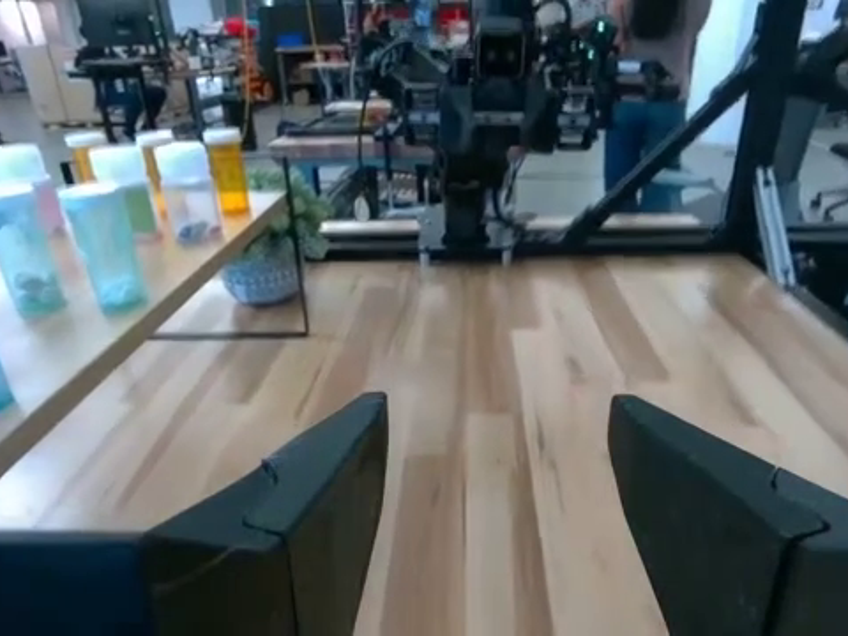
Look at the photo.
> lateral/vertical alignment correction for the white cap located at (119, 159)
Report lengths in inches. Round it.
left: 9 inches, up: 1 inch
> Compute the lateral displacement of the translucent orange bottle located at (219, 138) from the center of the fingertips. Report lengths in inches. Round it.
left: 7 inches
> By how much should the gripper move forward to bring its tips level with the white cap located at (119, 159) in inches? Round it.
11 inches
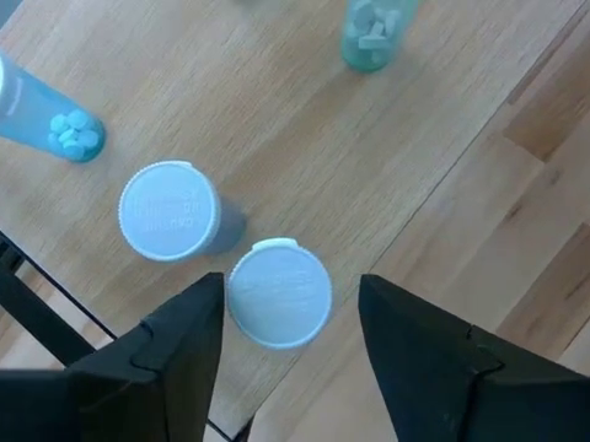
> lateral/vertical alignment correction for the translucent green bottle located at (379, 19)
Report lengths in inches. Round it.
right: 1 inch, up: 3 inches
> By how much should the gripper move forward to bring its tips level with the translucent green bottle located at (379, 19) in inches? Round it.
3 inches
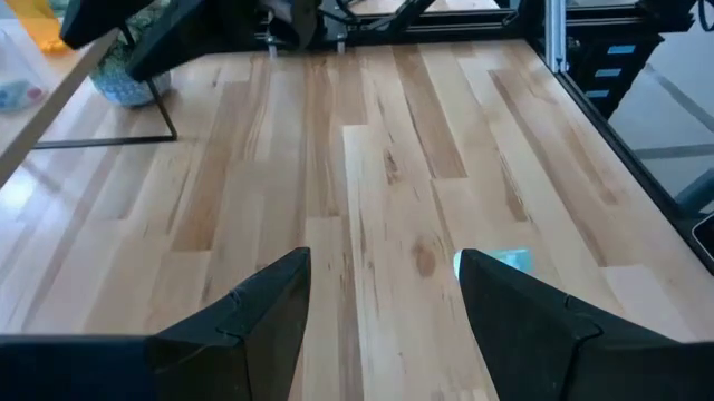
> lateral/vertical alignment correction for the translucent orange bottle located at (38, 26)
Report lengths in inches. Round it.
left: 10 inches, up: 4 inches
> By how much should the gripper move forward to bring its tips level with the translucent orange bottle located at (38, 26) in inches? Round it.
8 inches
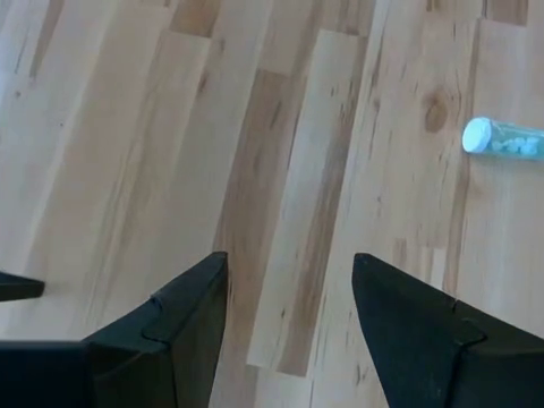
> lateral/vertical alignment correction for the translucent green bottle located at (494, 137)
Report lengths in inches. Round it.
right: 6 inches, up: 0 inches
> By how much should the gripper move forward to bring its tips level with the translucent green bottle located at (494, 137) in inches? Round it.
7 inches
